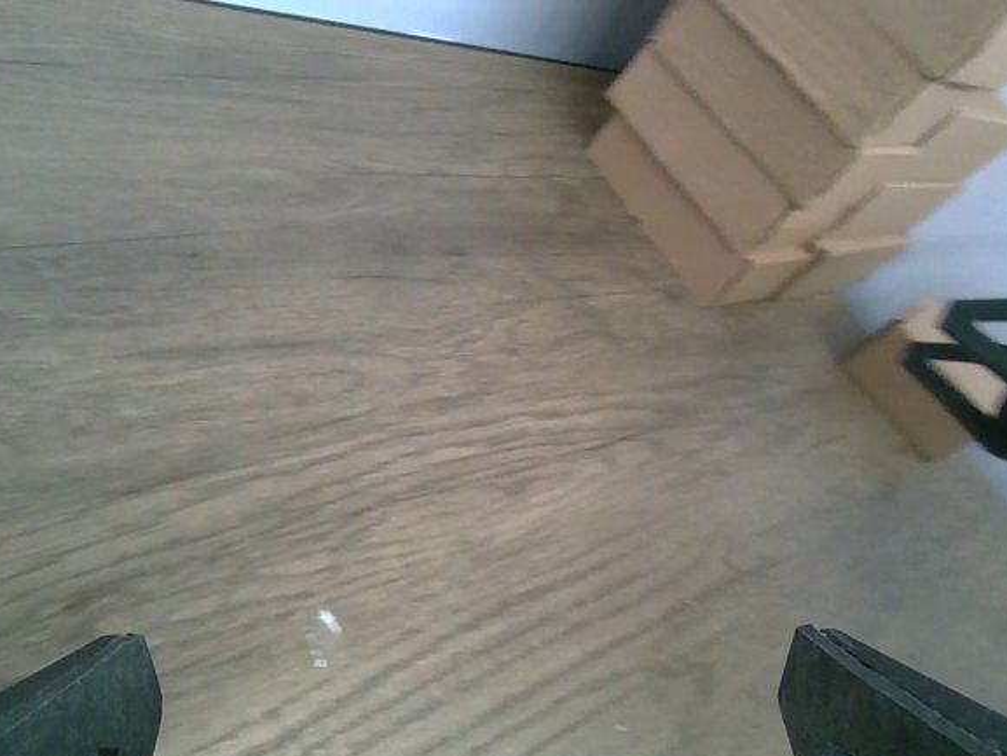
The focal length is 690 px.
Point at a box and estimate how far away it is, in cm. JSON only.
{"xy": [721, 274], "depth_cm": 53.4}
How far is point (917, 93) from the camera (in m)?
0.416
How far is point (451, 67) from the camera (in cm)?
59.1
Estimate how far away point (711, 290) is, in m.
0.544
